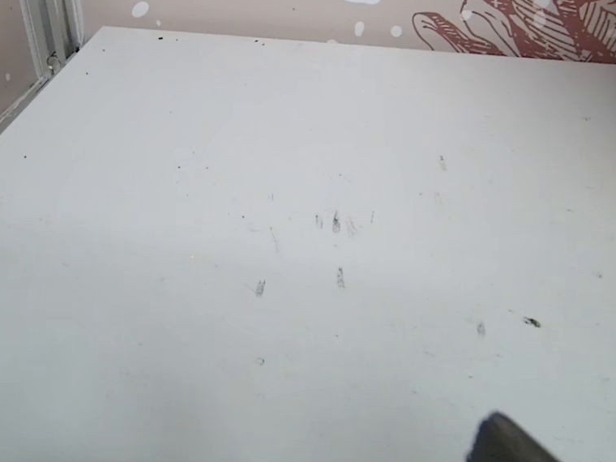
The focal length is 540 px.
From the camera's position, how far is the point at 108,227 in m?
0.296

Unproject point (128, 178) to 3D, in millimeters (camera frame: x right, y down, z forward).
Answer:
(-112, -30, 325)

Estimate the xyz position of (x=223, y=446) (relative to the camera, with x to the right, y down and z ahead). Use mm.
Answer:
(-35, 75, 223)

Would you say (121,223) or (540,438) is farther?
(121,223)

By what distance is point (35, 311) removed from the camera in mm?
253

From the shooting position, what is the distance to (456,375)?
25.7 centimetres

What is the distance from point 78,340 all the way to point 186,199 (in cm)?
10.2

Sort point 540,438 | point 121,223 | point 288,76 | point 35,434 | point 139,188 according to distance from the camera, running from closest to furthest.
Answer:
point 35,434 < point 540,438 < point 121,223 < point 139,188 < point 288,76

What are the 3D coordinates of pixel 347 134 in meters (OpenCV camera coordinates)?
(0.023, -0.063, 0.376)

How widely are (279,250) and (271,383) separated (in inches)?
2.88

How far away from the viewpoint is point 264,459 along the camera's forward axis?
223 millimetres

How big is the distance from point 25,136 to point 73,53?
0.188 meters

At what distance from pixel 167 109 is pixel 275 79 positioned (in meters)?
0.091

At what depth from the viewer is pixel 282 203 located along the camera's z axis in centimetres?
32.2

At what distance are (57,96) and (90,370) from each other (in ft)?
0.768

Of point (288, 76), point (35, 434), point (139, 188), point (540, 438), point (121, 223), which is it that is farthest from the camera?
point (288, 76)

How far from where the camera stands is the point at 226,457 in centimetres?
22.1

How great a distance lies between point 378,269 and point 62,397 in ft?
0.520

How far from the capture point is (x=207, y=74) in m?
0.422

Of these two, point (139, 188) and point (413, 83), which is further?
point (413, 83)

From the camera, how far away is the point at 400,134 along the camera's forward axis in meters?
0.380

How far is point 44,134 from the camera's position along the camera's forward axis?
0.351m

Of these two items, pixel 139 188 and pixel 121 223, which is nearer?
pixel 121 223
